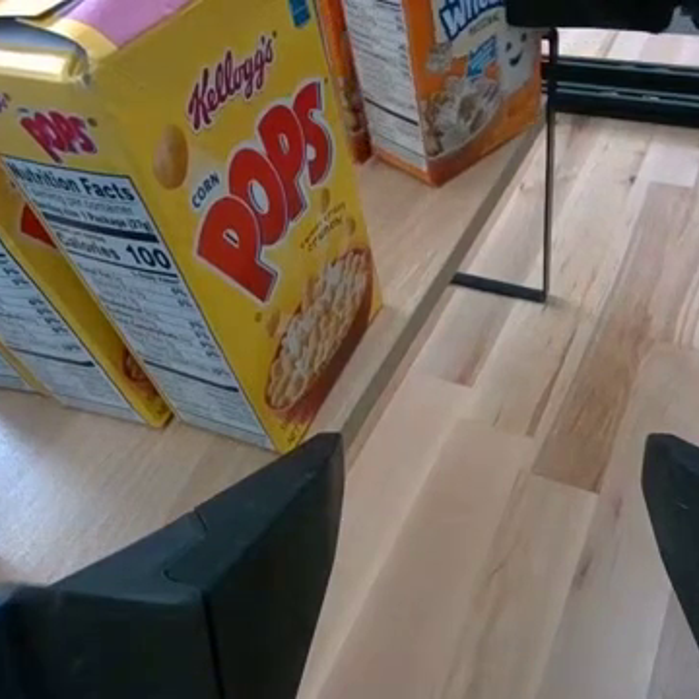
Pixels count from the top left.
To be in line with the yellow boxes at <210, 233>, the fingertips should slide 63 mm to the left.
Seen from the wrist camera, the yellow boxes at <210, 233> sits off the gripper axis vertically, at 33 mm up.
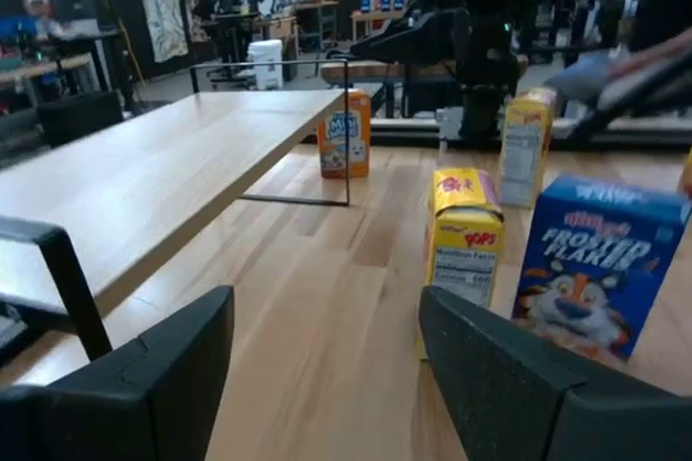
To be in line with the yellow box at <465, 243>, the fingertips should slide 92 mm to the right.
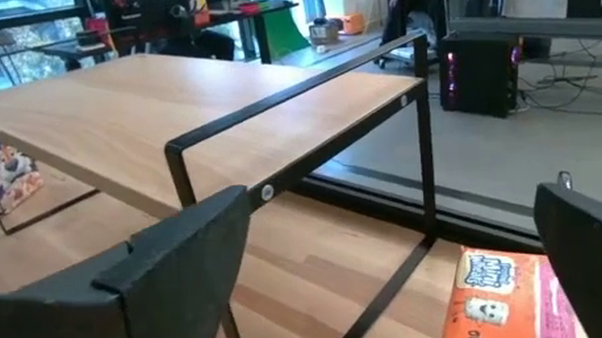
To be in line with the orange box at <500, 305>, the fingertips should slide 39 mm to the right.
